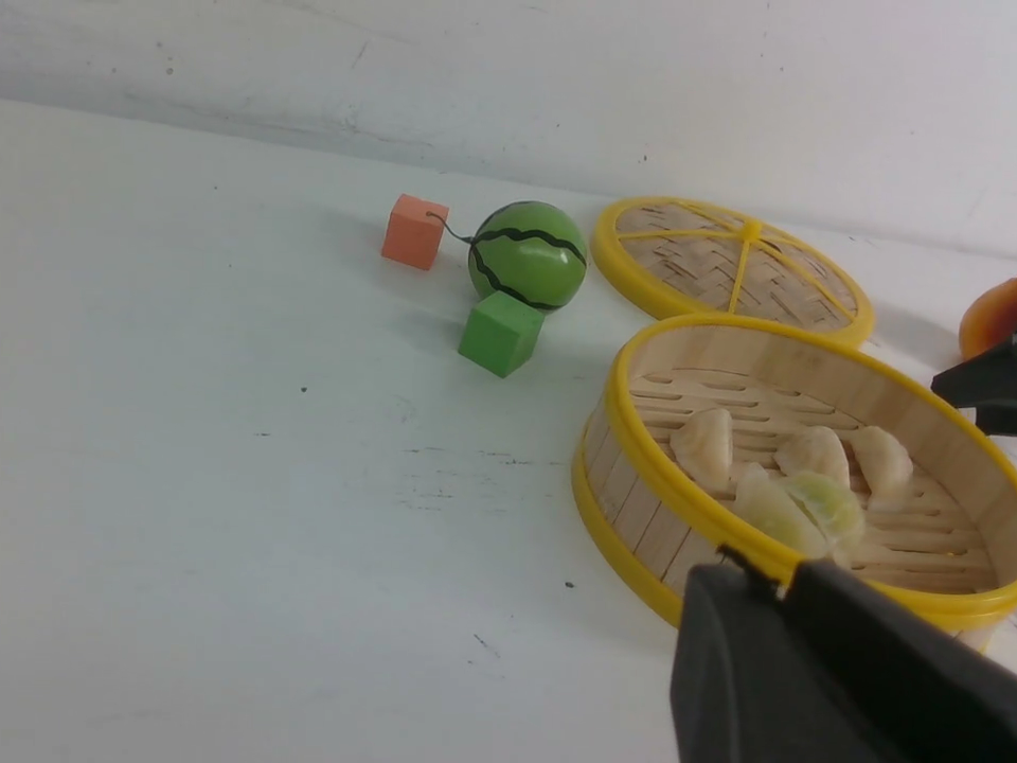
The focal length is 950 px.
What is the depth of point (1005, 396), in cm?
57.4
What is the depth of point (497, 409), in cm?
55.8
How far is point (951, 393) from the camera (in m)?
0.616
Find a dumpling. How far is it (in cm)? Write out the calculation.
Pixel: (882, 457)
Edges: (874, 426), (896, 510)
Apparent size = √((896 − 874)² + (510 − 426)²) = 87 px
Actual size ≈ 4.9 cm
Depth = focal length × actual size / apparent size = 950 × 4.9 / 87 = 53.5 cm
